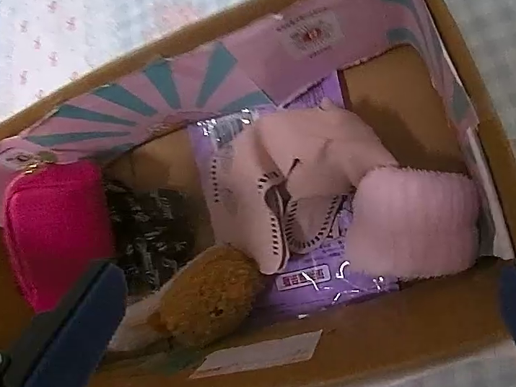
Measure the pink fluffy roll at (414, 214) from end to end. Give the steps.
True size ~ 5.1 cm
Opposite edges: (408, 278), (419, 170)
Size in the image = sqrt((419 - 408)**2 + (278 - 170)**2) = 109 px
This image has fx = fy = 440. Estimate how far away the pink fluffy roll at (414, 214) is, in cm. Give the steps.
Depth = focal length * true size / size in the image = 440 * 5.1 / 109 = 20.6 cm
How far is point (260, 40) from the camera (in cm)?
20.8
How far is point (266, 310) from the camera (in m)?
0.252
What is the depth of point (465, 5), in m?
0.264
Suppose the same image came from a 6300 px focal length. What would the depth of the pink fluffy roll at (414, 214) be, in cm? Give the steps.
Depth = focal length * true size / size in the image = 6300 * 5.1 / 109 = 294.8 cm
